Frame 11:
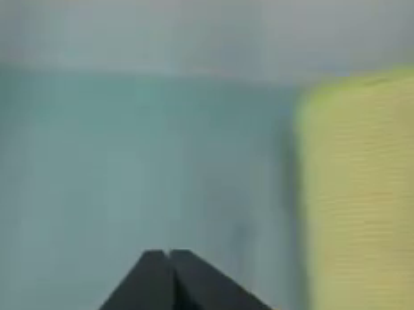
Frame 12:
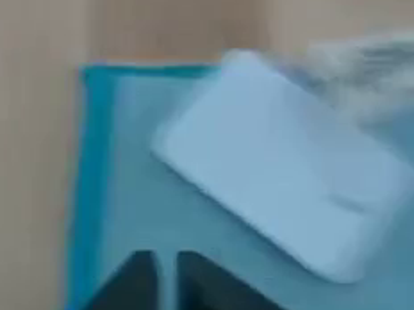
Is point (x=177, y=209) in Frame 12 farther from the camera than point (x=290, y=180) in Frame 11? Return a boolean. False
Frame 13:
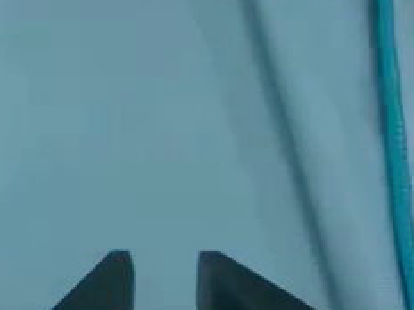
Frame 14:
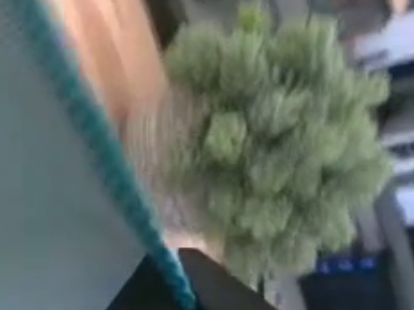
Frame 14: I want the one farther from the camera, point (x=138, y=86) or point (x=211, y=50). point (x=138, y=86)
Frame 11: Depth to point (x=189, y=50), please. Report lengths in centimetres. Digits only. 26.4
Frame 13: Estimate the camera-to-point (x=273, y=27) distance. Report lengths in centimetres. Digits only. 21.4
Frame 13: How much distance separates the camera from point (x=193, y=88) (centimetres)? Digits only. 19.5
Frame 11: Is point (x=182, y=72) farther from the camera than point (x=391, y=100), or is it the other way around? point (x=182, y=72)
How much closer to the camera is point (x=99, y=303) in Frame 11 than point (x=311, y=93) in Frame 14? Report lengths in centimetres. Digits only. 7.4
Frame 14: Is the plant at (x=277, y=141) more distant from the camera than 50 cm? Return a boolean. False
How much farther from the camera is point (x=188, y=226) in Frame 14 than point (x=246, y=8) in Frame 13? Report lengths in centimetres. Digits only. 11.7
